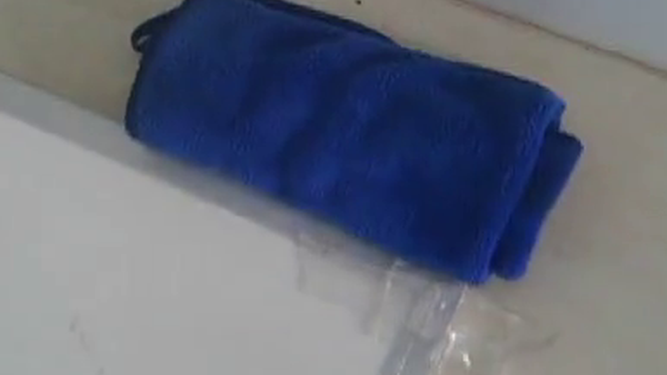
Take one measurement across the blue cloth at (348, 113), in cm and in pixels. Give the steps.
True size ≈ 7.2 cm
Opposite edges: (312, 214), (378, 33)
Size in the image = √((378 − 312)² + (214 − 33)²) = 193 px
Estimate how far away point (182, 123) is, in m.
0.301
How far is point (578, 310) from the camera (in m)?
0.298
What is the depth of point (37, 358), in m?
0.317
